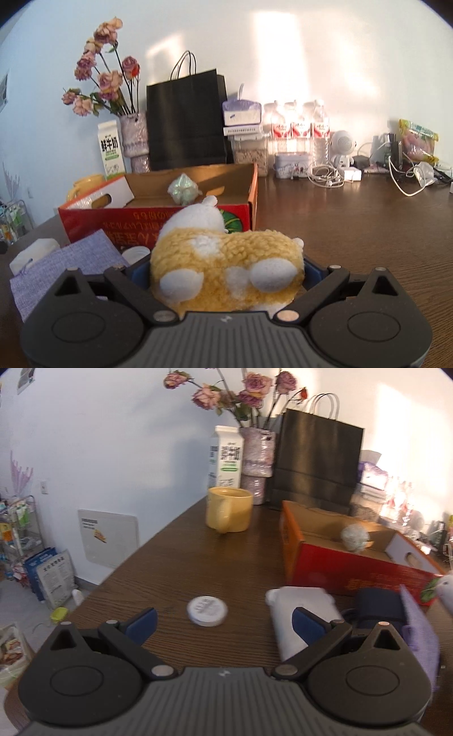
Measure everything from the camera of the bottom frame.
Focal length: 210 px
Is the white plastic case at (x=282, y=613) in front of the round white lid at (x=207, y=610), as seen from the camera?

yes

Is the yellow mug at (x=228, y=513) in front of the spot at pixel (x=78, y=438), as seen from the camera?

yes

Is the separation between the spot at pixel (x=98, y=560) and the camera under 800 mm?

no

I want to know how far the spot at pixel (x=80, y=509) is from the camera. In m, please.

Its depth is about 0.950 m.

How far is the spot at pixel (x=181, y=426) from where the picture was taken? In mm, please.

About 670 mm from the camera.

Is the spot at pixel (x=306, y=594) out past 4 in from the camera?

yes

